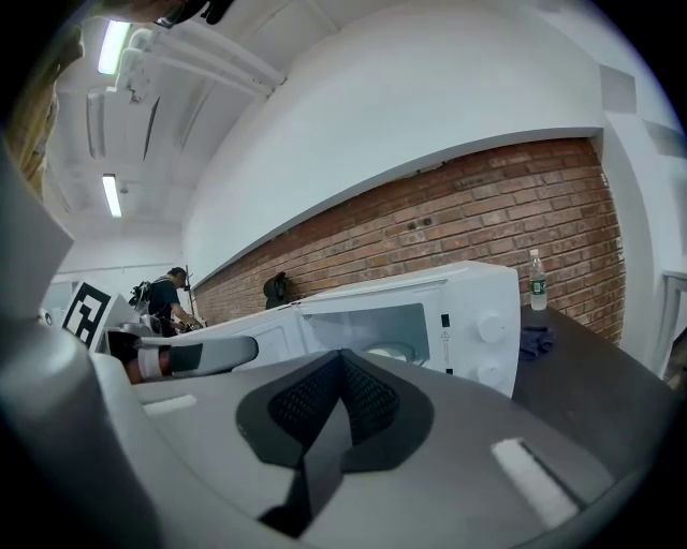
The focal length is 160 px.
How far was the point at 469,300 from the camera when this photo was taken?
197 mm

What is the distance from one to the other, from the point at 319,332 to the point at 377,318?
0.724ft

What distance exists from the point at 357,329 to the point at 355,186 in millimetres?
617

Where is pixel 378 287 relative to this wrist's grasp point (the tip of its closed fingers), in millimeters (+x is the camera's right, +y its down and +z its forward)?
(73, -22, 202)

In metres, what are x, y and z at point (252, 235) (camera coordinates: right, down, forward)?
(-0.690, -0.277, 1.116)

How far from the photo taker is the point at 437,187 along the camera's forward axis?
617mm

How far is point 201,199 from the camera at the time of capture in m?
1.90

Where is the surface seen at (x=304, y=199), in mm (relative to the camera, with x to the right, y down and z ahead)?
(-217, -393, 828)

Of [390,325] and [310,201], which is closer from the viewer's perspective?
[390,325]

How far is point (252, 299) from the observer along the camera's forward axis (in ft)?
4.74

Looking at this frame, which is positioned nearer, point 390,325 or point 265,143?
point 390,325

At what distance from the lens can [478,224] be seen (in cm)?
55.3

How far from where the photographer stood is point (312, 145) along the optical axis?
0.77 m

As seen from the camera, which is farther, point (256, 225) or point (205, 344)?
point (256, 225)

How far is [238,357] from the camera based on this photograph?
11.6cm

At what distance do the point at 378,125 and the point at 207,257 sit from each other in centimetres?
234.5

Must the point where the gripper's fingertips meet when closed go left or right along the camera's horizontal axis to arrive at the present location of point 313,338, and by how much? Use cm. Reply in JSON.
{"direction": "left", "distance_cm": 7.4}

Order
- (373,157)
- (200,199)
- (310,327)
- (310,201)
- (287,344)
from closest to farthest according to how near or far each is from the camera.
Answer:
(287,344)
(310,327)
(373,157)
(310,201)
(200,199)

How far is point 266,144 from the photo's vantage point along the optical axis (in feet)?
3.20

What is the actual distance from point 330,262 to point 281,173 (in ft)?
2.15

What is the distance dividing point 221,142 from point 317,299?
2638 mm

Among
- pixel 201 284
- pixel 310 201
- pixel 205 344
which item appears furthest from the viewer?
pixel 201 284

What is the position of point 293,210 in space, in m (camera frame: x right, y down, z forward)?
(-0.290, -0.352, 0.874)

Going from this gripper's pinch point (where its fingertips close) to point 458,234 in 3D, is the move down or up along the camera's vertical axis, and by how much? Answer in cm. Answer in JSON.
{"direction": "up", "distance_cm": 21.5}

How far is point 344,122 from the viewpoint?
2.160ft

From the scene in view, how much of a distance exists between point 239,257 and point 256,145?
3.427 feet

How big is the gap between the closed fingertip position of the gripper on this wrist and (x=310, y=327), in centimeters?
32.8
